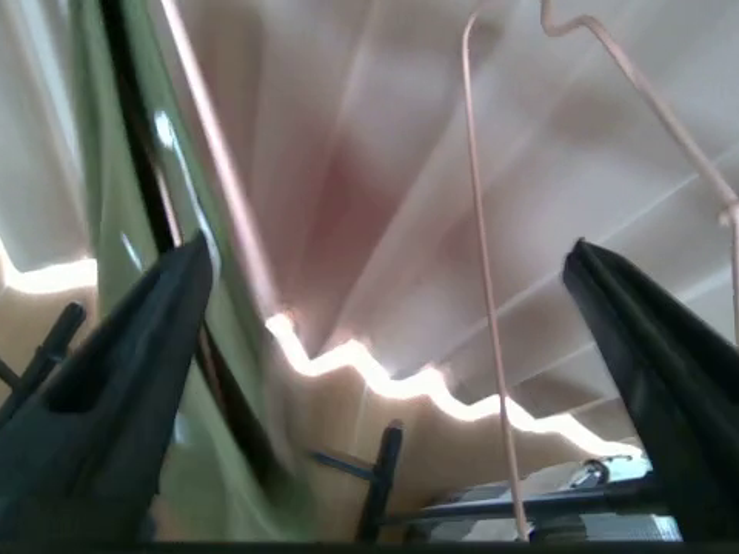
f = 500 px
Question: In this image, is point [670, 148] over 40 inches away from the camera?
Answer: no

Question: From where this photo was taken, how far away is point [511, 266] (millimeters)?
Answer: 690 millimeters

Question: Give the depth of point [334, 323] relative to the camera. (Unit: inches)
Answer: 38 inches

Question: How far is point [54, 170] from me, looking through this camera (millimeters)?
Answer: 624 millimeters

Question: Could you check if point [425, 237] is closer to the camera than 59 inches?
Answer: yes

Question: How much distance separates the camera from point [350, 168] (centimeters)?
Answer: 56 centimeters

